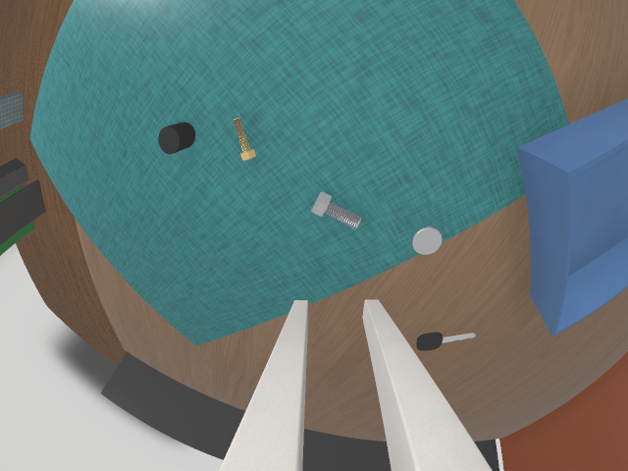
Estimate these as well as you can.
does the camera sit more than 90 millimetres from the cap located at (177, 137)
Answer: yep
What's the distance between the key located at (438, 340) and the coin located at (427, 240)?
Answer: 107 millimetres
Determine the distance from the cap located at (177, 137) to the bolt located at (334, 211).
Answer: 99 millimetres
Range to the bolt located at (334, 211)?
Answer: 136 millimetres
